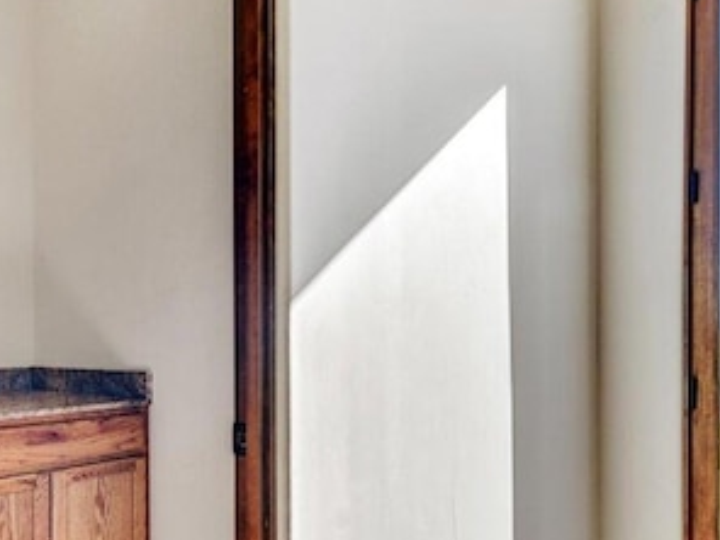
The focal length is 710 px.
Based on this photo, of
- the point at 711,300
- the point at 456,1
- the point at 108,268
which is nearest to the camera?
the point at 456,1

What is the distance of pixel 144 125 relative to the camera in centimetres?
255

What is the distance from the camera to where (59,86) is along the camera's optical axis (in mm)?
2920

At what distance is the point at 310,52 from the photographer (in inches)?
51.2

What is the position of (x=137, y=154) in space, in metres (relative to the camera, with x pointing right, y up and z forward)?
(-0.78, 0.40, 2.57)

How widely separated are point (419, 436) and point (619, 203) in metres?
1.22

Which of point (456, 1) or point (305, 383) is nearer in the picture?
point (305, 383)

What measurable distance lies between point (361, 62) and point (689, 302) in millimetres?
1351

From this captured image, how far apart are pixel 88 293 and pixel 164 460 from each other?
73 cm

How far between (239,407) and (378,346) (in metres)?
0.31

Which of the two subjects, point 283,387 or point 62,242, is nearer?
point 283,387

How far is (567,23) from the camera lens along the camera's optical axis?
2.21m

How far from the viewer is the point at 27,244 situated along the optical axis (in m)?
2.98

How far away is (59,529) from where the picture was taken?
88.2 inches

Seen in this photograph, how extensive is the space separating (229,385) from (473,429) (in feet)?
2.91

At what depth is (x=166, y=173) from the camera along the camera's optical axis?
246cm

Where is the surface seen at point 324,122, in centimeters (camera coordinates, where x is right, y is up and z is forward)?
(-6, 26, 132)

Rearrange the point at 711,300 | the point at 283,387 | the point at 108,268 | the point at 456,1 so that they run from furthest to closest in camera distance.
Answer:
the point at 108,268 > the point at 711,300 > the point at 456,1 > the point at 283,387

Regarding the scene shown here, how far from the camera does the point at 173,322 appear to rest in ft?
7.89

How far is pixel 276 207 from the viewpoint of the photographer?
1.26 metres

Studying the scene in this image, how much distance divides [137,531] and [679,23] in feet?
8.02

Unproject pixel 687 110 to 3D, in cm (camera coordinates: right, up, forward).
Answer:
(100, 48, 221)
